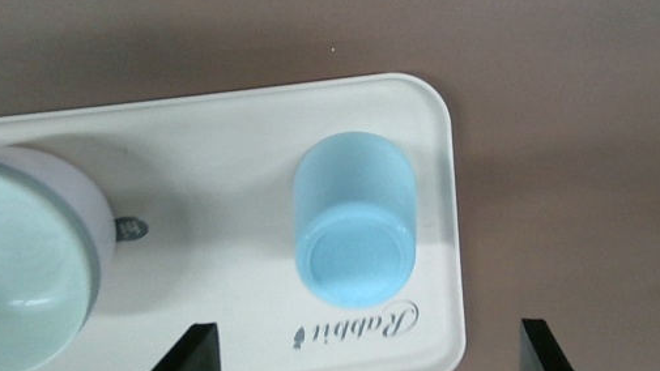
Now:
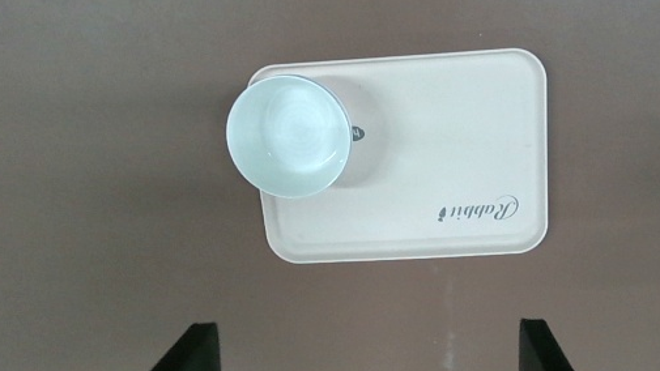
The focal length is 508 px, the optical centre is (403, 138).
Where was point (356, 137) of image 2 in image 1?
[132, 235]
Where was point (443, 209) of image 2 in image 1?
[300, 331]
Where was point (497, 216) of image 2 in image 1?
[387, 331]
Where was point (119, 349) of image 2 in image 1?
out of view
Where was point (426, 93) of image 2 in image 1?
[248, 154]
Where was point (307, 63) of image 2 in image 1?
[16, 115]
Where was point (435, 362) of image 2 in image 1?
out of view
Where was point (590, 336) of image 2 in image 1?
out of view
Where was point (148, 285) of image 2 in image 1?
out of view
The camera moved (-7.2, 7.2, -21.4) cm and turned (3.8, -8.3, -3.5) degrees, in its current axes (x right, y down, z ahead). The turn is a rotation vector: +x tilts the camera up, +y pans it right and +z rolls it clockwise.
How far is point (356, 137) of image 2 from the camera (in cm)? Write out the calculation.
In image 1: (132, 235)
Lens distortion: small
Without the rotation = (132, 235) rotated by (-3.8, 8.3, 3.5) degrees = (211, 249)
Disparity in x = 211 - 356 = -145 px
Pixels from centre = 211 - 403 = -192 px
Depth = (focal length × move right - pixels from centre × move ahead) / disparity = (508 × (-7.2) - (-192) × (-21.4)) / (-145) = (-3657.6 - 4108.8) / (-145) = -7766.4 / (-145) = 53.6 cm
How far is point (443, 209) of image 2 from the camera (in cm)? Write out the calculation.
In image 1: (300, 331)
Lens distortion: small
Without the rotation = (300, 331) rotated by (-3.8, 8.3, 3.5) degrees = (361, 362)
Disparity in y = 362 - 209 = 153 px
Pixels from centre = 362 - 138 = 224 px
Depth = (focal length × move down - pixels from centre × move ahead) / disparity = (508 × 7.2 - 224 × (-21.4)) / 153 = (3657.6 - (-4793.6)) / 153 = 8451.2 / 153 = 55.2 cm
